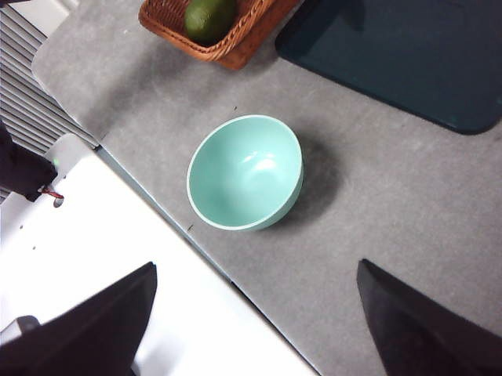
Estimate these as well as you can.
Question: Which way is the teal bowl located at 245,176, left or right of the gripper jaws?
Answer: left

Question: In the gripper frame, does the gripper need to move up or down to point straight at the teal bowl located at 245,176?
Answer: down

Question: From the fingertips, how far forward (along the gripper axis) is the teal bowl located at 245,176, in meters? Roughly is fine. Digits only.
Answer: 0.27

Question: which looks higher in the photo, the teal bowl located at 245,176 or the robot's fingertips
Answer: the teal bowl located at 245,176

